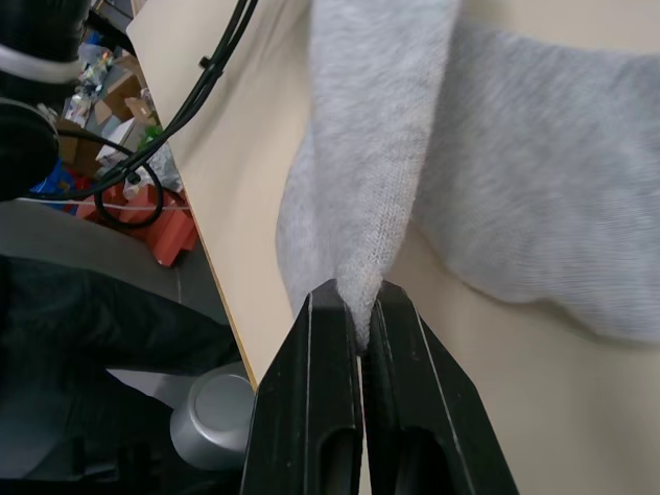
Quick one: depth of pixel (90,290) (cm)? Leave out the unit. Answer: 70.6
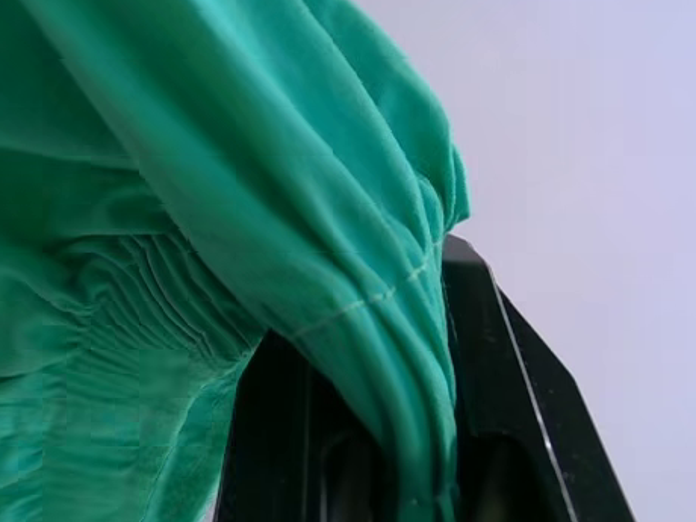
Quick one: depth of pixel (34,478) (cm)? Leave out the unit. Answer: 12.0
